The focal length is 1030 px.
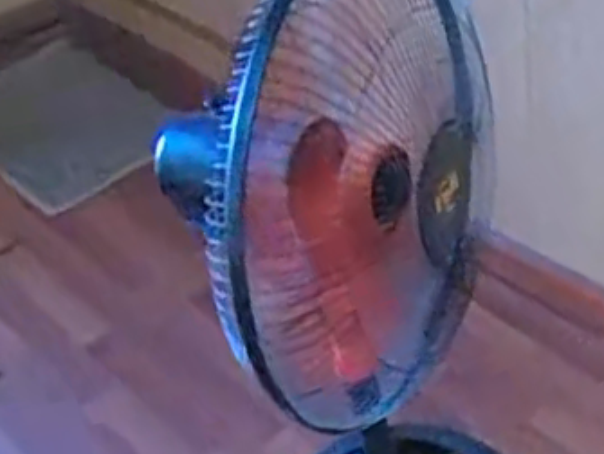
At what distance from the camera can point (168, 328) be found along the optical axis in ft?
5.96

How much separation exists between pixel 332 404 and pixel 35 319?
2.786ft

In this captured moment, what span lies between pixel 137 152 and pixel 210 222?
1745 mm

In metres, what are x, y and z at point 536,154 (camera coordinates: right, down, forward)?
(0.310, -0.097, 1.343)

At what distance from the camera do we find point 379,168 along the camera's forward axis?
0.90m

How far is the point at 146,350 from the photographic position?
1817 millimetres

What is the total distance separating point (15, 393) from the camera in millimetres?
1732

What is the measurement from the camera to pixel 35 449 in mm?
1696

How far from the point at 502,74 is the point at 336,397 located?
52.4cm

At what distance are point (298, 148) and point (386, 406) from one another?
1.171 feet

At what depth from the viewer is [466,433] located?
1473 millimetres

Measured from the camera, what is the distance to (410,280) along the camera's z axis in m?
1.00

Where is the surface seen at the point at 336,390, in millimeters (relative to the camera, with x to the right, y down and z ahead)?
(35, 166, 1048)

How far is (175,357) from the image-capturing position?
5.977 ft

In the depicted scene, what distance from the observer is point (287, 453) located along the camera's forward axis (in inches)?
70.46

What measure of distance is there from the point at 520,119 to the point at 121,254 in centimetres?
78.3

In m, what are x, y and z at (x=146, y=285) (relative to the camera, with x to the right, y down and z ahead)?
(-0.262, 0.102, 1.821)
